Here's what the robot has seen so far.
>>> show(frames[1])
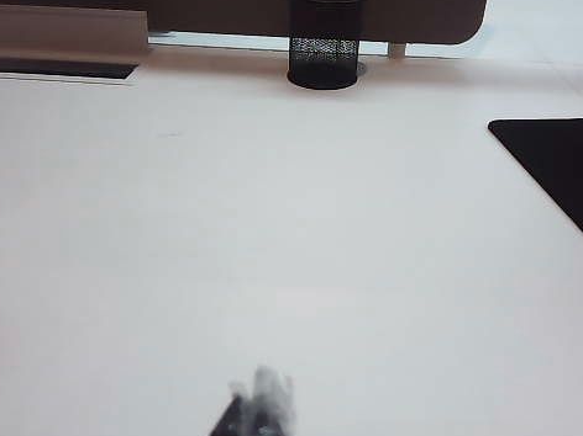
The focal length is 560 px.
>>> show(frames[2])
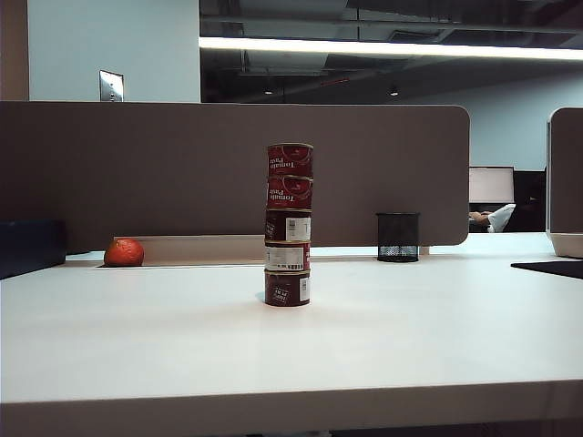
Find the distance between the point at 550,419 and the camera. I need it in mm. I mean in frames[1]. 273 mm
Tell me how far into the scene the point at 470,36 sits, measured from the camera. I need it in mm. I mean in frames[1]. 705 mm
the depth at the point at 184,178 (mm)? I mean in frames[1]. 460 mm
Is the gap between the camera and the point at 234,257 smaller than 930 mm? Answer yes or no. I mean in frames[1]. yes
